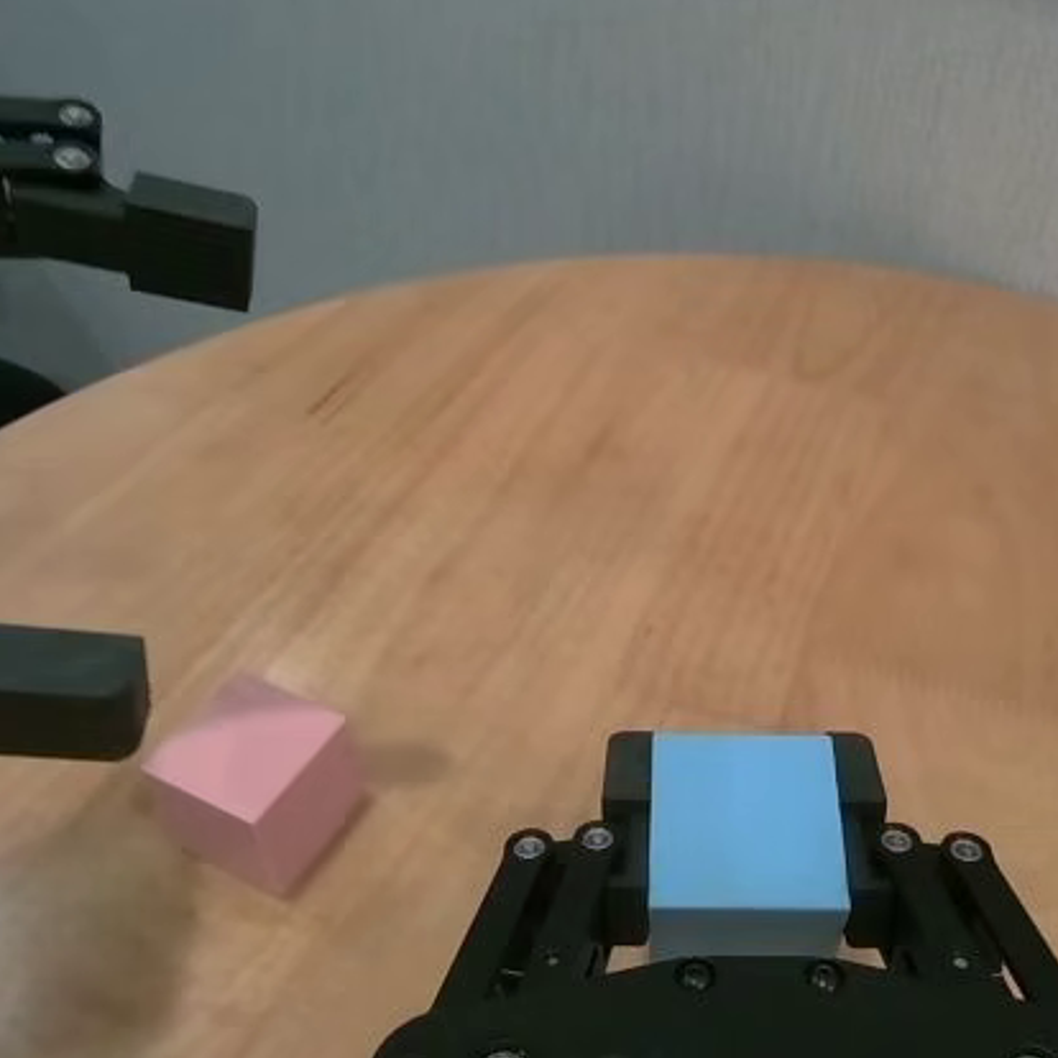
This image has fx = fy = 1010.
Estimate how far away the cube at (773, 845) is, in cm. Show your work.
True size ≈ 2.7 cm
Edges: (650, 845), (842, 845)
Size in the image = 842 - 650 = 192 px
Distance from the camera = focal length * true size / size in the image = 1010 * 2.7 / 192 = 14.2 cm
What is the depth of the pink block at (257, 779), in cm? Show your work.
True size ≈ 4.3 cm
Edges: (194, 852), (323, 706)
Size in the image = sqrt((323 - 194)^2 + (852 - 706)^2) = 195 px
Distance from the camera = focal length * true size / size in the image = 1010 * 4.3 / 195 = 22.3 cm
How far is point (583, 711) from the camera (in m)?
0.262
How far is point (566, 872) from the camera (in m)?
0.136
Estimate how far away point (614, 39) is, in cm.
51.1
